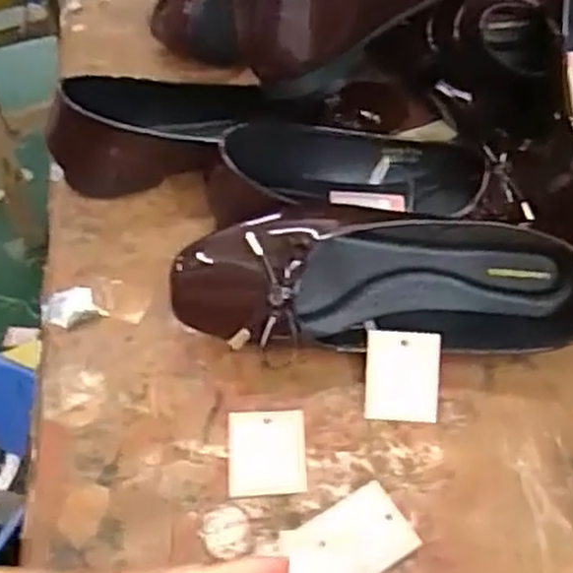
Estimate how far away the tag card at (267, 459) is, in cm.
41.4
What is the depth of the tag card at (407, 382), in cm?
43.8
